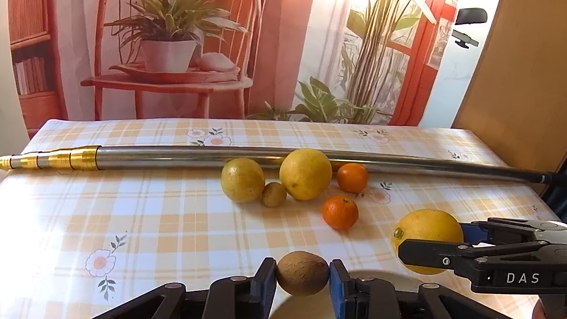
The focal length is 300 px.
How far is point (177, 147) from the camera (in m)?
0.32
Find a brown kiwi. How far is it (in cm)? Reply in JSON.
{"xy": [302, 273], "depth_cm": 13.7}
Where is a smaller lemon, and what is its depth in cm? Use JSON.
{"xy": [242, 179], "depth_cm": 28.8}
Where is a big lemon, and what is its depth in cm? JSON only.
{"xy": [305, 173], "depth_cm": 30.3}
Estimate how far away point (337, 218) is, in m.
0.29
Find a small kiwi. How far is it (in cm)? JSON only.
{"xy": [273, 193], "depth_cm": 30.5}
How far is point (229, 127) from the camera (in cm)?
43.5
